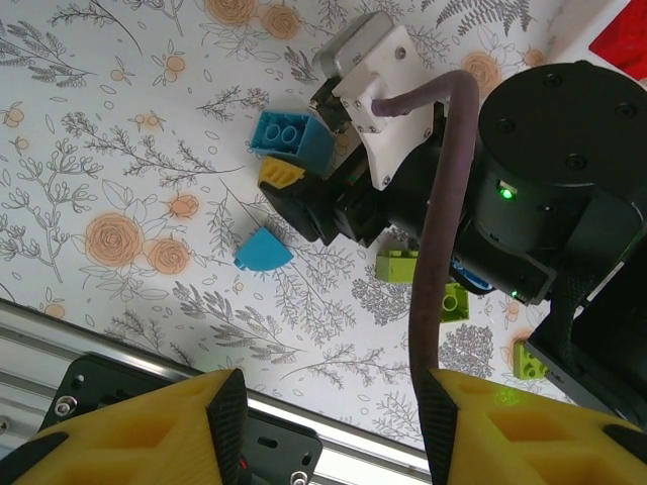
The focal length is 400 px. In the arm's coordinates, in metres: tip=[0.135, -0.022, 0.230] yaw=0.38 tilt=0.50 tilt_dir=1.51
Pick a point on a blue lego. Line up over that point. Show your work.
Blue lego: at (293, 136)
Going straight down, the gripper lands at: (269, 286)
Gap right in the picture ≈ 0.018 m
Gap up in the picture ≈ 0.113 m
Picture right, in the arm's axes = (cos(yaw), sin(yaw)) = (cos(0.38), sin(0.38)) = (0.929, 0.371)
Picture up, in the arm's axes = (-sin(yaw), cos(yaw)) = (-0.371, 0.929)
Move = gap right × picture right + gap up × picture up = 0.018 × (0.929, 0.371) + 0.113 × (-0.371, 0.929) = (-0.025, 0.112) m
New position = tip + move = (0.135, -0.022) + (-0.025, 0.112) = (0.110, 0.090) m
Distance to move = √((-0.025)² + 0.112²) = 0.115 m
Lined up already (within 0.02 m)? 0.115 ≥ 0.02, so no
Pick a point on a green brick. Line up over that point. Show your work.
Green brick: at (527, 368)
Going straight down, the gripper lands at: (269, 286)
Gap right in the picture ≈ 0.223 m
Gap up in the picture ≈ -0.080 m
Picture right, in the arm's axes = (cos(yaw), sin(yaw)) = (cos(0.38), sin(0.38)) = (0.929, 0.371)
Picture up, in the arm's axes = (-sin(yaw), cos(yaw)) = (-0.371, 0.929)
Move = gap right × picture right + gap up × picture up = 0.223 × (0.929, 0.371) + (-0.080) × (-0.371, 0.929) = (0.237, 0.008) m
New position = tip + move = (0.135, -0.022) + (0.237, 0.008) = (0.372, -0.014) m
Distance to move = √(0.237² + 0.008²) = 0.237 m
Lined up already (within 0.02 m)? 0.237 ≥ 0.02, so no
